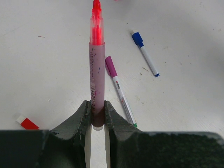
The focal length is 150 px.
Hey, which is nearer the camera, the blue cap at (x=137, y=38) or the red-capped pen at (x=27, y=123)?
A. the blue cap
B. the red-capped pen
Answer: B
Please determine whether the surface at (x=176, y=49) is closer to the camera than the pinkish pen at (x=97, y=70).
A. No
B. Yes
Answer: A
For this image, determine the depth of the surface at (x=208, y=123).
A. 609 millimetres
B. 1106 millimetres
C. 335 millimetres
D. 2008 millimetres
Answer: C
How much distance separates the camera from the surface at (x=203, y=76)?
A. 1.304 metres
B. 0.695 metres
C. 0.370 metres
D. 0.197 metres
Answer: C
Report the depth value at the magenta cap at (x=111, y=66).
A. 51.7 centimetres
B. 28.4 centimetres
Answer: B
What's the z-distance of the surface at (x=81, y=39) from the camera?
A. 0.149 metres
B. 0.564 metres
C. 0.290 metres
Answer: C
